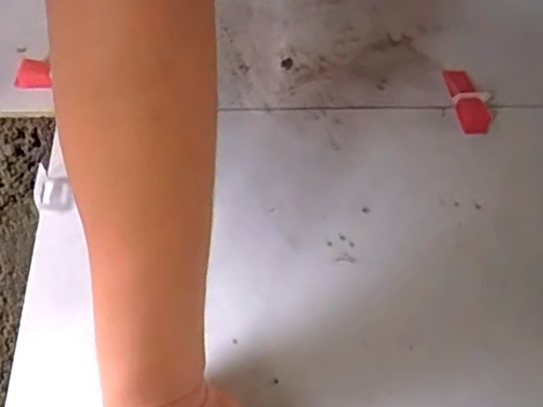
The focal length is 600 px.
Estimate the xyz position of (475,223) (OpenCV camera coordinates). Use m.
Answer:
(0.149, 0.015, 0.444)

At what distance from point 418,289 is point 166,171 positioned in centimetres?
22.4

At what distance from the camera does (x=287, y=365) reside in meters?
0.370

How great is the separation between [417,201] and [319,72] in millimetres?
152

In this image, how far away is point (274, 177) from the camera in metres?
0.457

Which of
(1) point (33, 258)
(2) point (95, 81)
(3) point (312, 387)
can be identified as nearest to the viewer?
(2) point (95, 81)

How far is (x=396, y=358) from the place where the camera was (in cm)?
38.1

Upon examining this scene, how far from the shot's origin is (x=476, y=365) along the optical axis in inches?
15.23

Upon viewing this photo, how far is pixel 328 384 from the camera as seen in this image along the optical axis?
0.367 metres

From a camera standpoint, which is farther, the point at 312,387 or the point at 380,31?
the point at 380,31

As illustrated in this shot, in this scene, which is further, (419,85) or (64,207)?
(419,85)

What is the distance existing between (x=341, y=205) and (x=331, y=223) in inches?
0.78

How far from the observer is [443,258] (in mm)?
423

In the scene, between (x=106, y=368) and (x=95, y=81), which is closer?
(x=95, y=81)

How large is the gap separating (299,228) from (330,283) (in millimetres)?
49

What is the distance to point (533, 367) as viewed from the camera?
0.399 metres

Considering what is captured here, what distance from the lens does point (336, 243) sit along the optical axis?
1.407ft

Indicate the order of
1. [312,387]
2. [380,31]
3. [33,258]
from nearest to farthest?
[312,387]
[33,258]
[380,31]

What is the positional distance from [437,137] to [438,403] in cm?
22.0

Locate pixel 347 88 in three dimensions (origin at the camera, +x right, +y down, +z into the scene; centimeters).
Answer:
(6.5, -9.9, 51.5)

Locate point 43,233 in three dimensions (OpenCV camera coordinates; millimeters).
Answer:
(-160, 21, 412)

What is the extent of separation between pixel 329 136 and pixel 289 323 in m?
0.167

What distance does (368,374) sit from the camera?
373 millimetres
